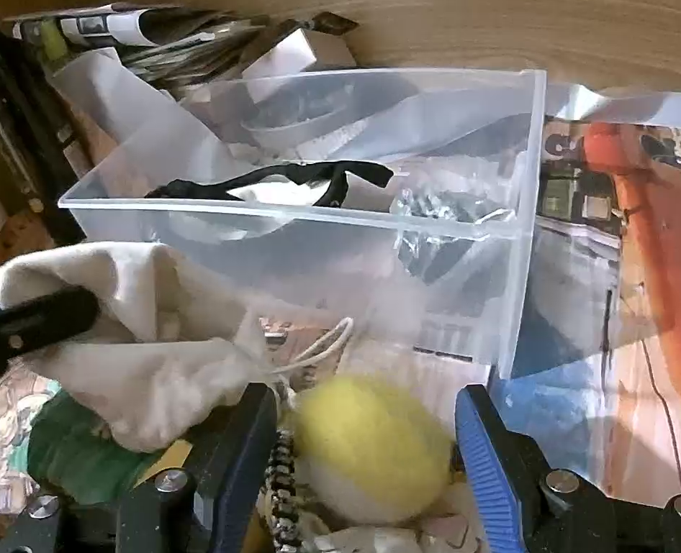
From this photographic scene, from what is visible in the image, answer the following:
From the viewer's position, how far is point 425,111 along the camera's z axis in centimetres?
29.1

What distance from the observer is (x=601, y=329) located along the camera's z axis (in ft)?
0.59

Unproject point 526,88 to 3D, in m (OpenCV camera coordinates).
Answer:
(0.111, -0.114, 0.234)

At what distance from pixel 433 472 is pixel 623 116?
332 mm

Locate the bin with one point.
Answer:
(520, 215)

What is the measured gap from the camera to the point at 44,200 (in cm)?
33.5

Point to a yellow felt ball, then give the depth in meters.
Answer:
[376, 445], 0.108 meters

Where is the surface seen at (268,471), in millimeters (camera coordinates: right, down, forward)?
(-20, 53, 112)

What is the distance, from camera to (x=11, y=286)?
0.14 m

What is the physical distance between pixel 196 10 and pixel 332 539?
441 millimetres

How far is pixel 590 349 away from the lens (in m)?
0.17

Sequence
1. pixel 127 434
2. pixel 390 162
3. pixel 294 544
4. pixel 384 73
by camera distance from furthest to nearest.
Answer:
1. pixel 390 162
2. pixel 384 73
3. pixel 127 434
4. pixel 294 544

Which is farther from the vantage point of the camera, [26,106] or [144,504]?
[26,106]

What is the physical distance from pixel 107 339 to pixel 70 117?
27.9 cm

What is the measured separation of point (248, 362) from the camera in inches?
6.21

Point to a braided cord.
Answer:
[286,524]

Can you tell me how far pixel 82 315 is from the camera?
152 millimetres

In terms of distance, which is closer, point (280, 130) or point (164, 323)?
point (164, 323)

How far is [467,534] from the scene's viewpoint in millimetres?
113

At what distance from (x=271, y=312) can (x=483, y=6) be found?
0.945 ft
